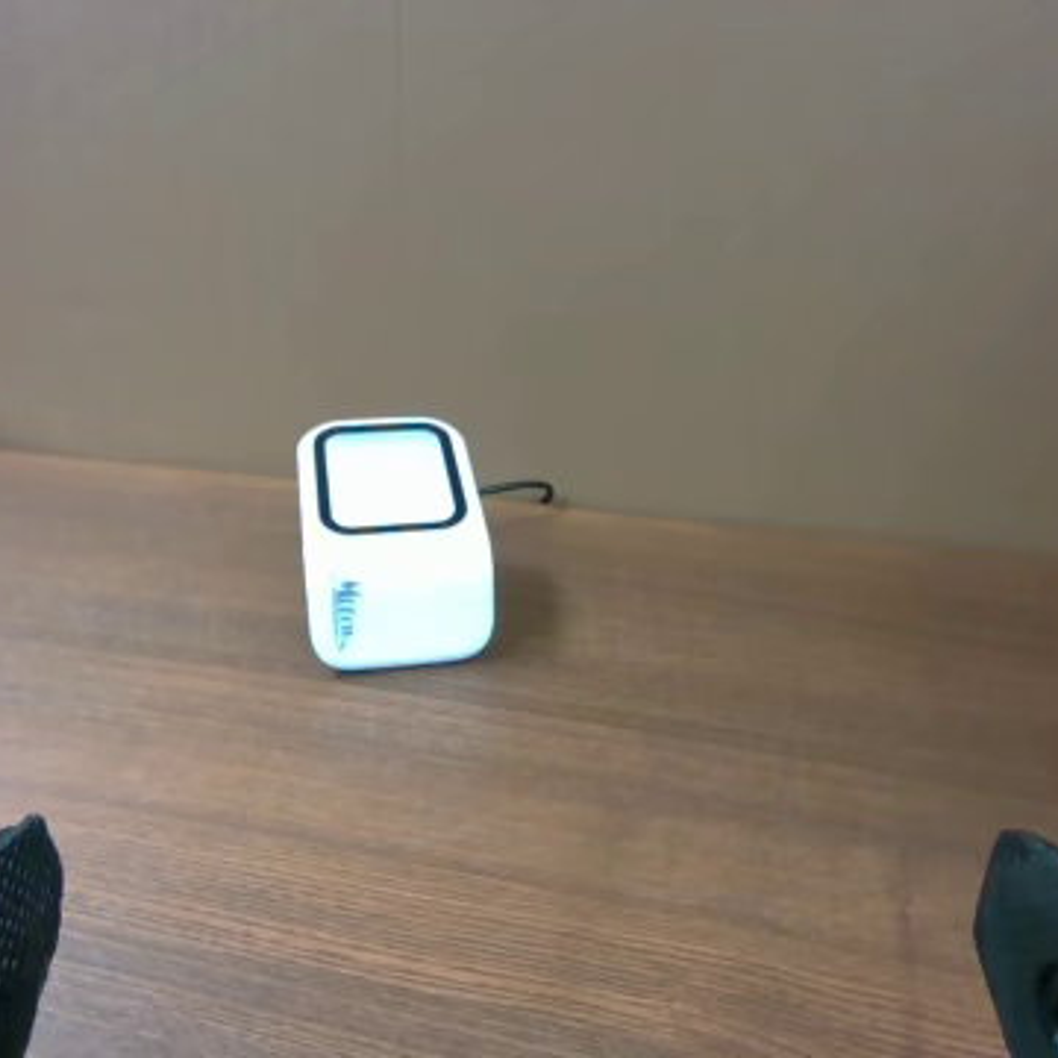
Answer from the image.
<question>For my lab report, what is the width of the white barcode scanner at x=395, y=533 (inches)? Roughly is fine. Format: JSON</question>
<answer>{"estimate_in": 3}</answer>
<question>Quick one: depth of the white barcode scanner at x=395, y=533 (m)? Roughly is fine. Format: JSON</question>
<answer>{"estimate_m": 0.47}</answer>
